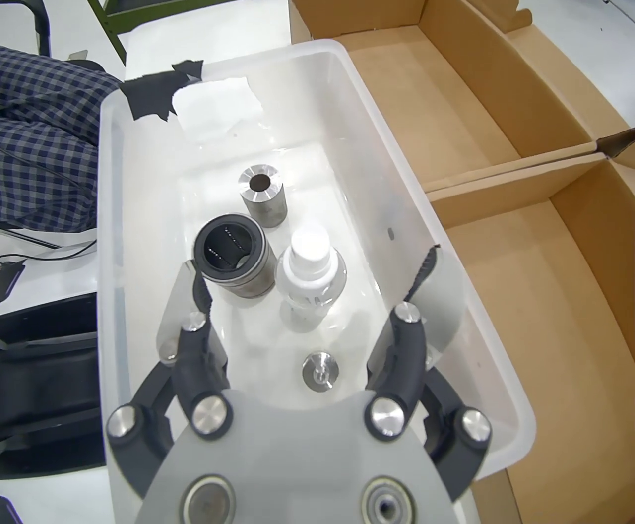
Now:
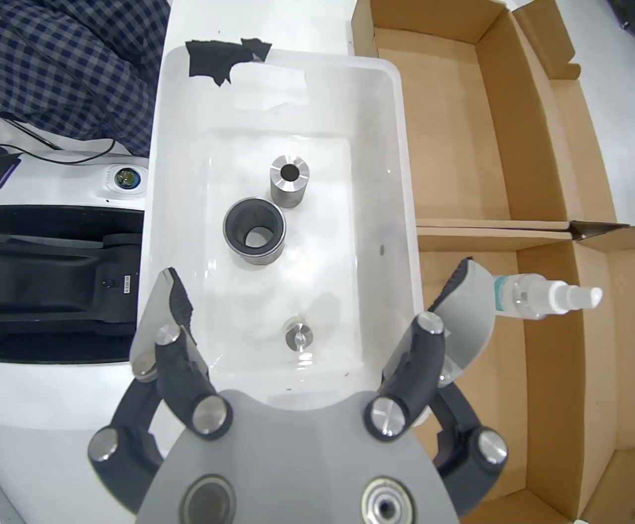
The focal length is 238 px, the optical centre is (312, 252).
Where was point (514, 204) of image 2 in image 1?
[523, 150]
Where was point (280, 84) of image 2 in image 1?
[227, 100]
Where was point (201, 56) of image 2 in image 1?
[137, 94]
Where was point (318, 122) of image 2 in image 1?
[282, 132]
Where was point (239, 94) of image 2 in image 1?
[192, 125]
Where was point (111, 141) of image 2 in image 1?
hidden
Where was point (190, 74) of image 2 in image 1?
[134, 117]
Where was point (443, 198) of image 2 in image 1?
[442, 167]
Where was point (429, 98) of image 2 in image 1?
[390, 81]
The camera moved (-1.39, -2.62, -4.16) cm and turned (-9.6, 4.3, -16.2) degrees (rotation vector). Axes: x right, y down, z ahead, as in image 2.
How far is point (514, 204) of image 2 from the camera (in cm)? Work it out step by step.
Match in image 1: (523, 150)
Lens distortion: too large to triangulate
Depth ≈ 29.9 cm
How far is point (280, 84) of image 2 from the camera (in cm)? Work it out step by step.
Match in image 1: (227, 100)
Lens distortion: small
Without the rotation = (227, 100) rotated by (9.6, -4.3, 16.2) degrees = (253, 7)
Parallax in y = 7 - 84 = -77 px
Pixels from centre = 7 - 252 = -245 px
Depth = (focal length × move down - pixels from centre × move ahead) / parallax = (238 × (-2.62) - (-245) × (-4.16)) / (-77) = (-623.56 - 1019.2) / (-77) = -1642.76 / (-77) = 21.3 cm
